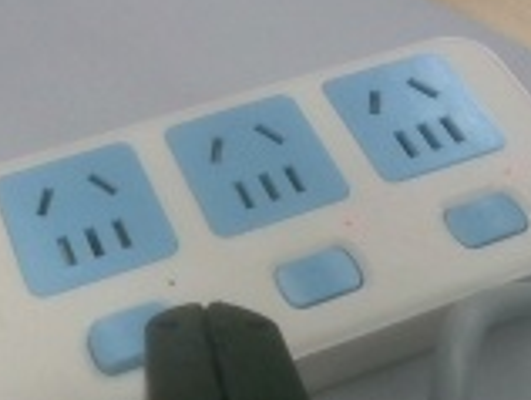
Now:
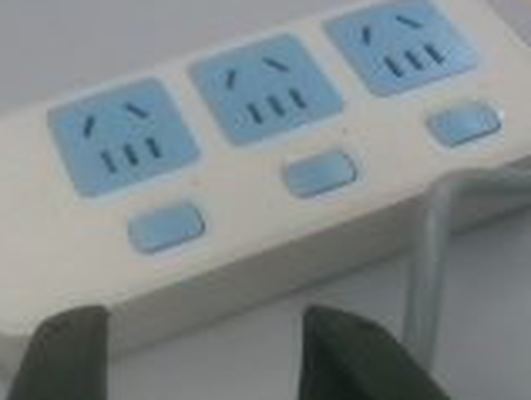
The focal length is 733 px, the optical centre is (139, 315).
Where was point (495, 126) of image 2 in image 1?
[523, 225]
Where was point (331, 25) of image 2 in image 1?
[334, 87]
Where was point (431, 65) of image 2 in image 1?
[449, 144]
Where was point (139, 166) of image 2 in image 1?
[104, 257]
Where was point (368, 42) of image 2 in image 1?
[376, 110]
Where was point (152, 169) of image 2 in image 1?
[120, 262]
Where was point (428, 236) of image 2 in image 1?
[454, 371]
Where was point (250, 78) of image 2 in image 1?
[238, 150]
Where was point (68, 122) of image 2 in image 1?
[21, 196]
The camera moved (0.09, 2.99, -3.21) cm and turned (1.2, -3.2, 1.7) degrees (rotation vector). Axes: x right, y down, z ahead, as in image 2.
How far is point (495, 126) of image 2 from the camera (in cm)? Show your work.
Match in image 1: (523, 225)
Lens distortion: small
Without the rotation = (523, 225) rotated by (-1.2, 3.2, -1.7) degrees = (573, 226)
Disparity in y = 226 - 126 = 100 px
Pixels from centre = 226 - 315 = -89 px
Depth = (focal length · move down - pixels from centre · move ahead) / disparity = (733 · 2.99 - (-89) · (-3.21)) / 100 = (2191.67 - 285.69) / 100 = 1905.98 / 100 = 19.1 cm
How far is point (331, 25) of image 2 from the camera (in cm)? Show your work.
Match in image 1: (334, 87)
Lens distortion: small
Without the rotation = (334, 87) rotated by (-1.2, 3.2, -1.7) degrees = (370, 94)
Disparity in y = 94 - 25 = 69 px
Pixels from centre = 94 - 315 = -221 px
Depth = (focal length · move down - pixels from centre · move ahead) / disparity = (733 · 2.99 - (-221) · (-3.21)) / 69 = (2191.67 - 709.41) / 69 = 1482.26 / 69 = 21.5 cm
